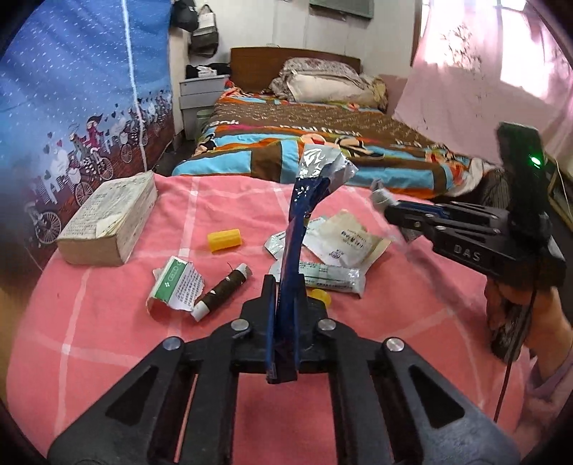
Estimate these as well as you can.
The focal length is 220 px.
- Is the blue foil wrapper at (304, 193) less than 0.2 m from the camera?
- yes
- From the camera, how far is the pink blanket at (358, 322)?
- Roughly 0.137 m.
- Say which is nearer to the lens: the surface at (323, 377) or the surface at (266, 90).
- The surface at (323, 377) is nearer the lens.
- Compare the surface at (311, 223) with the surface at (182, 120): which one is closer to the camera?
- The closer one is the surface at (311, 223).
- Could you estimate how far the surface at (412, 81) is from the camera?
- Its depth is about 1.215 m.
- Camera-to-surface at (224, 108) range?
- Maybe 1.222 m.
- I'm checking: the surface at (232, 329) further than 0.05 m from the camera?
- yes
